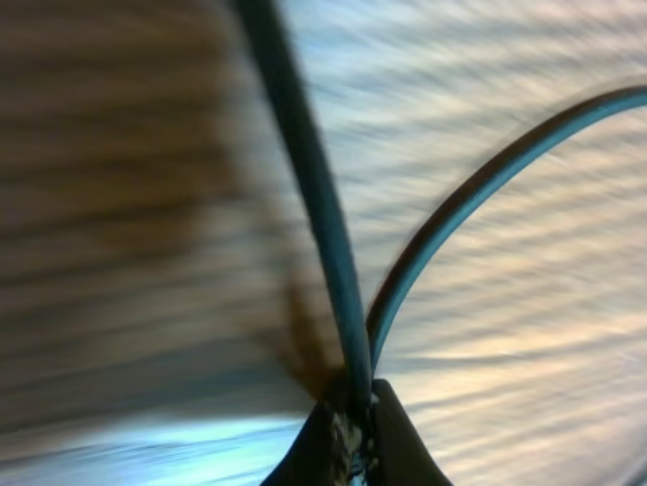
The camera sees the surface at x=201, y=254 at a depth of 3 in.
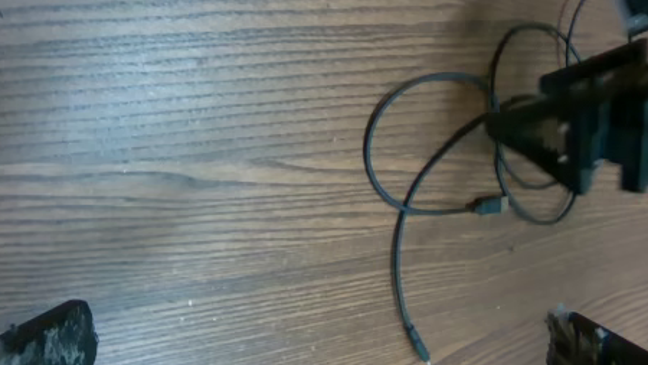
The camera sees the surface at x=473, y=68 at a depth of 15 in.
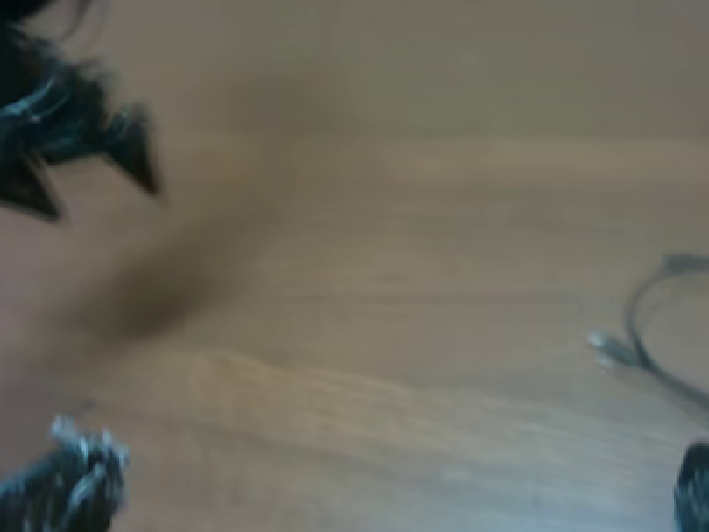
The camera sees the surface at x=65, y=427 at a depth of 22 in.
